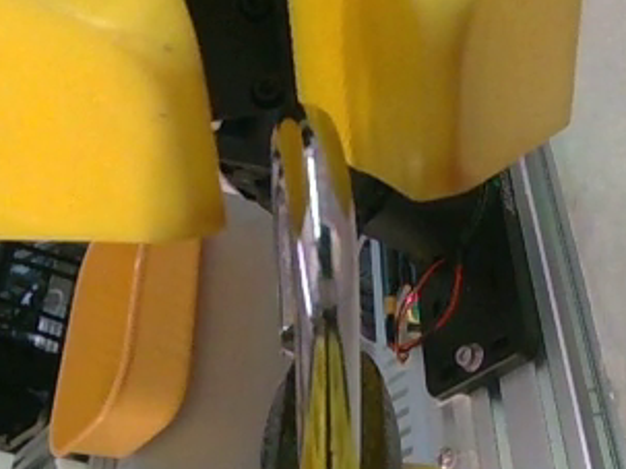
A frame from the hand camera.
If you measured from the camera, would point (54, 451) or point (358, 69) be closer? point (358, 69)
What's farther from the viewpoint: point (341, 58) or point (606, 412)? point (606, 412)
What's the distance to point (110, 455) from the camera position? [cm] ~71.1 centimeters
